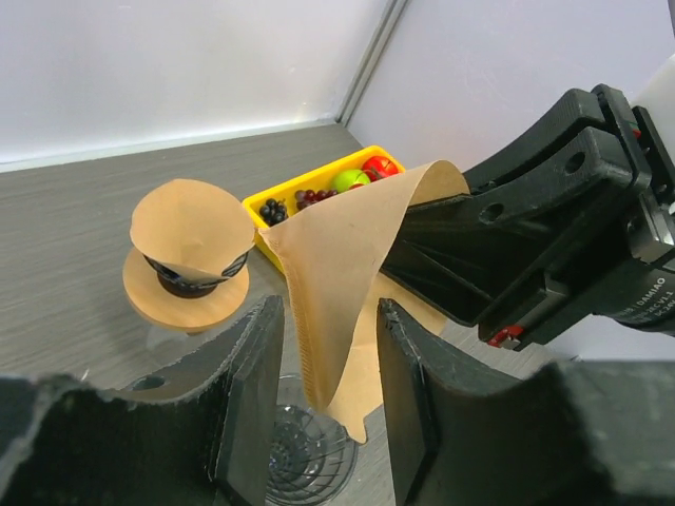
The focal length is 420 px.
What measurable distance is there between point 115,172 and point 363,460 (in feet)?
1.809

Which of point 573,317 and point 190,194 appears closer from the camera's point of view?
point 573,317

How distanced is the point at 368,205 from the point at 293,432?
0.943ft

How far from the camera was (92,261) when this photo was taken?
534 millimetres

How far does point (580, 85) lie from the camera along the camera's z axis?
0.650 meters

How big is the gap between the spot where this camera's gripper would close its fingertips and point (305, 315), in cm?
2.9

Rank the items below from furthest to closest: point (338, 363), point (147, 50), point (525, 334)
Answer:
point (147, 50)
point (525, 334)
point (338, 363)

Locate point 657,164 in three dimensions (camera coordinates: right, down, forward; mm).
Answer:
(105, -30, 135)

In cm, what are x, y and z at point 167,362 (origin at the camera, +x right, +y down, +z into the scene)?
(-20.5, 12.8, 49.3)

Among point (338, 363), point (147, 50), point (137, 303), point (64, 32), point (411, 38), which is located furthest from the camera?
point (411, 38)

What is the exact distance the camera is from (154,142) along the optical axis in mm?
707

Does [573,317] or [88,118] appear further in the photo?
[88,118]

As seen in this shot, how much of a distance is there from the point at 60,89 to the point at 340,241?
58.9cm

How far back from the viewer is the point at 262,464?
0.348ft

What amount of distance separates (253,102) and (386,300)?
75.5 cm

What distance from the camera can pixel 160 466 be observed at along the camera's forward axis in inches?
2.05

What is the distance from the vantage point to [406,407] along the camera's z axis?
9.0 centimetres

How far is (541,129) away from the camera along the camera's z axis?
159mm

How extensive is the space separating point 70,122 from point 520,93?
72.6 centimetres

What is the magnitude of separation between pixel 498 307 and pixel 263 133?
74.6cm

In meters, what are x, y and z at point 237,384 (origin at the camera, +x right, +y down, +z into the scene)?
(-0.019, 0.024, 0.078)

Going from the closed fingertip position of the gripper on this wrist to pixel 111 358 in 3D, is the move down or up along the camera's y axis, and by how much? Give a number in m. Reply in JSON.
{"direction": "down", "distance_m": 0.101}

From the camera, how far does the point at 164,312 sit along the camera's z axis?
37.8 centimetres

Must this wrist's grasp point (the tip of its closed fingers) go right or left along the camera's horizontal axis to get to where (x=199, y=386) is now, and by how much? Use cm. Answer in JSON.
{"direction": "left", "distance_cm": 1.9}

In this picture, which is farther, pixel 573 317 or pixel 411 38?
pixel 411 38

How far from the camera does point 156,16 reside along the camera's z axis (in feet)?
1.862

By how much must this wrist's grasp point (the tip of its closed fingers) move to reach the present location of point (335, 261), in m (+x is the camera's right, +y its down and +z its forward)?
(0.002, -0.016, 0.018)
